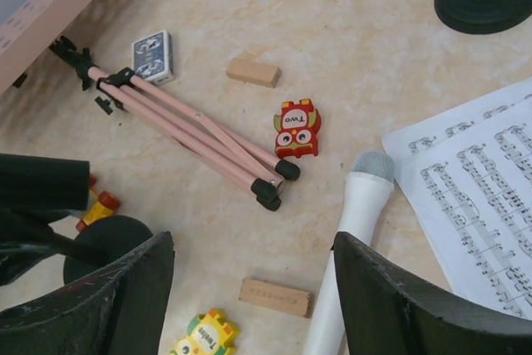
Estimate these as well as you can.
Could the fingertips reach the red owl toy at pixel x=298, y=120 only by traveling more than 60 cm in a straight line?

Nope.

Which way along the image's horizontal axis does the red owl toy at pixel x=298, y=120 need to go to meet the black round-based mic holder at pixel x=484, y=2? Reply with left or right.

Right.

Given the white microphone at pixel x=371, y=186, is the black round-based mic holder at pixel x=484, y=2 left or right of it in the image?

Right.

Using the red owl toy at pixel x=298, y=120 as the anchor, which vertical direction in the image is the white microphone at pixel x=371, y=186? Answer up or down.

Down.

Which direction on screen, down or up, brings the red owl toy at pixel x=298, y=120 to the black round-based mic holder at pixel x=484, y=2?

Up.

